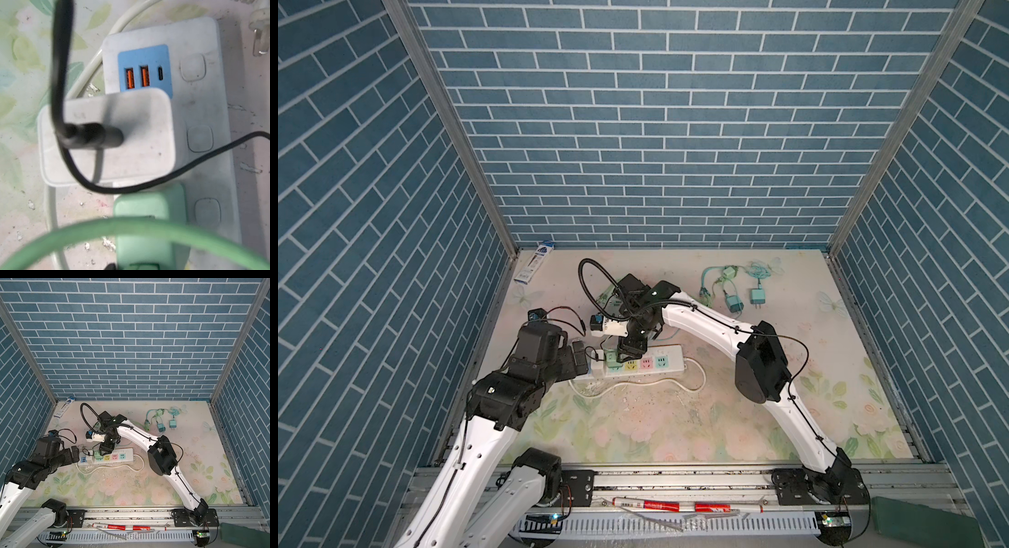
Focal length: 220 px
Prompt: Measure the straight-line distance from the power strip @ [204, 107] to the white charger @ [134, 134]. A rough figure will do. Say it as you would aloud.
Response: sixty-five millimetres

Prompt: the depth at the power strip @ [204, 107]? A rough figure will do. Say it as you would aloud.
Response: one hundred thirty millimetres

Prompt: Depth reading at the white charger @ [134, 134]? A rough figure will do. Say it as you would aloud.
Response: eighty-three millimetres

Prompt: how much deeper in the frame is the spot at [94, 64] than the spot at [256, 104]
A rough figure will do. Say it as you would aloud.
Response: forty-one millimetres

Prompt: What's the z-distance of the spot at [225, 11] from the camera? A rough figure will do. Say it as you would aloud.
Response: one hundred sixty millimetres

